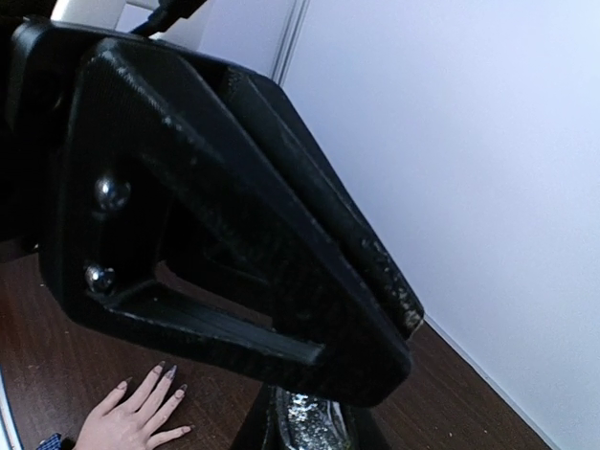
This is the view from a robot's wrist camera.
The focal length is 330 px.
Question: Is pixel [327, 58] further back in the scene than pixel [522, 368]?
A: Yes
B: No
Answer: A

Question: Is pixel [73, 253] further back in the scene than pixel [411, 108]?
A: No
B: Yes
Answer: A

Question: Is pixel [561, 370] further back in the scene than pixel [285, 395]?
A: Yes
B: No
Answer: A

Question: So is pixel [423, 185] further from the camera than 45 cm, would you say?
A: Yes
B: No
Answer: A

Question: Distance from pixel [285, 395] to pixel [411, 108]?
A: 129 cm
B: 61 cm
Answer: B

